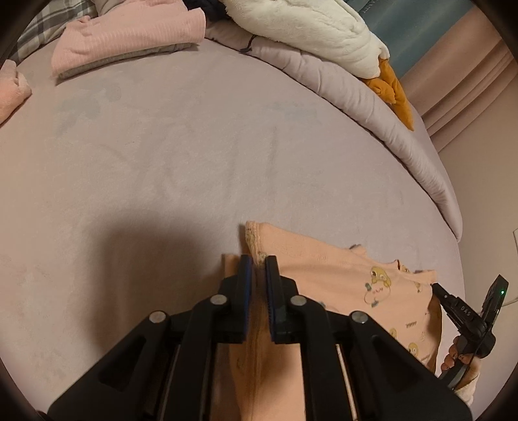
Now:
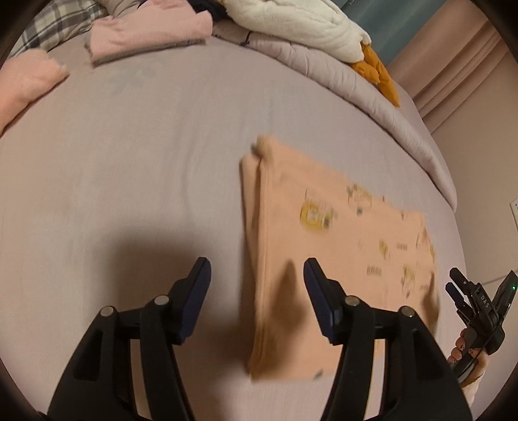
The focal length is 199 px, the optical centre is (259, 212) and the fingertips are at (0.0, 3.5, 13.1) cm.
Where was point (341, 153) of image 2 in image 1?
[357, 208]
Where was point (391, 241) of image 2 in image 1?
[402, 323]
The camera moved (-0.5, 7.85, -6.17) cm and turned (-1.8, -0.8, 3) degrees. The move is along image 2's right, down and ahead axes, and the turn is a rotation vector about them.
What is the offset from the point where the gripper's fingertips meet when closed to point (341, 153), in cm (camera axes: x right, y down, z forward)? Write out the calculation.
In image 1: (357, 208)
Lens distortion: too large to triangulate
Depth ≈ 29.3 cm
Right of the camera ≈ 13.1 cm
Down from the camera ≈ -9.7 cm
Offset = (right, down, depth) - fingertips = (13.1, -9.7, 29.3) - (0.0, 3.5, 13.1) = (13.1, -13.2, 16.2) cm
Is that point where the fingertips would close? no
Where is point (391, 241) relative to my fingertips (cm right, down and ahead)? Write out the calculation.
In image 1: (402, 323)
Lens distortion: too large to triangulate
Depth ≈ 22.8 cm
Right of the camera ≈ 18.1 cm
Down from the camera ≈ 3.9 cm
Offset = (right, down, depth) - fingertips = (18.1, 3.9, 22.8) - (0.0, 3.5, 13.1) = (18.1, 0.4, 9.7) cm
Is that point where the fingertips would close? no
